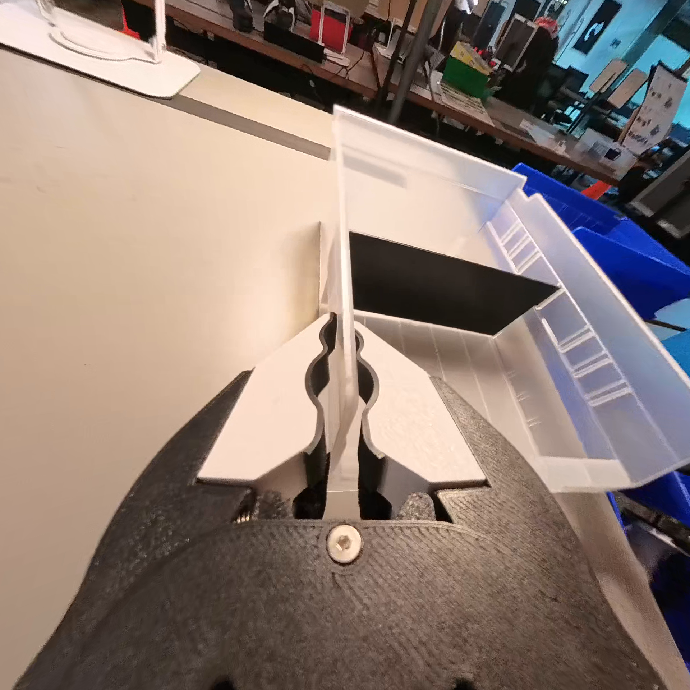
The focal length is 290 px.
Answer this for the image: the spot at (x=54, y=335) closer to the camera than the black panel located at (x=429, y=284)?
yes
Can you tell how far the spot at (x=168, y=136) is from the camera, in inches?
13.0
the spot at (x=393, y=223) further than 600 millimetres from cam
no
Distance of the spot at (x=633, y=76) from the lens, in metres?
3.376
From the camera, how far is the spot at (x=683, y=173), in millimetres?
1109
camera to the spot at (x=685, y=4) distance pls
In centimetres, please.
404.5
